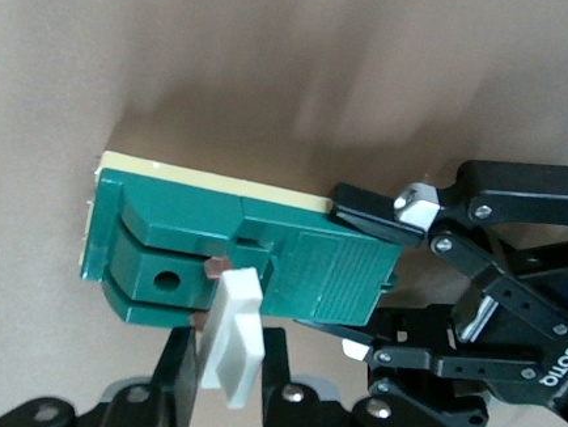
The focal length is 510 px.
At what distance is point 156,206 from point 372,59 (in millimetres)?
96

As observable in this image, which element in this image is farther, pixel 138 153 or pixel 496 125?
pixel 496 125

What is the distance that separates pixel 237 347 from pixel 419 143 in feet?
0.384

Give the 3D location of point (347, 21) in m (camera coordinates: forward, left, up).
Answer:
(0.179, -0.023, 0.069)

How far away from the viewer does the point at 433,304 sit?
9.58 inches

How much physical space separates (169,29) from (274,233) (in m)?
0.081

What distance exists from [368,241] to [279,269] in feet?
0.116

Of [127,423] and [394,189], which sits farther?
[394,189]

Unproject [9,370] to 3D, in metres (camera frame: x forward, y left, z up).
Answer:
(0.238, 0.130, -0.074)

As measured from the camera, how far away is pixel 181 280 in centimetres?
16.7

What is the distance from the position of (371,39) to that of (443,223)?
73 millimetres

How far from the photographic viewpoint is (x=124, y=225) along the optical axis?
0.170 meters

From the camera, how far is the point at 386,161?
21.2 cm

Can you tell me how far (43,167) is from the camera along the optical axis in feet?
0.618

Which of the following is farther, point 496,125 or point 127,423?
point 496,125

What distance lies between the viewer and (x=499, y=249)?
20.3 cm

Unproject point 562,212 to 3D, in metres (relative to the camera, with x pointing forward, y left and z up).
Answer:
(0.179, -0.096, 0.000)

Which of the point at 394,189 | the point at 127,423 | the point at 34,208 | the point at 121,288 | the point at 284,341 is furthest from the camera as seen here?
the point at 394,189

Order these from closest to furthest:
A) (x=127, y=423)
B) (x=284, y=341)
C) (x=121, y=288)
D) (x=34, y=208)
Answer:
(x=127, y=423) → (x=284, y=341) → (x=121, y=288) → (x=34, y=208)

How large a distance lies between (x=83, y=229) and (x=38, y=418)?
108 millimetres

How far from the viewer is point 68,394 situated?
0.252m

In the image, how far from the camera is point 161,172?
0.187 metres

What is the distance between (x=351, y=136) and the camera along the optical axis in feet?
0.668
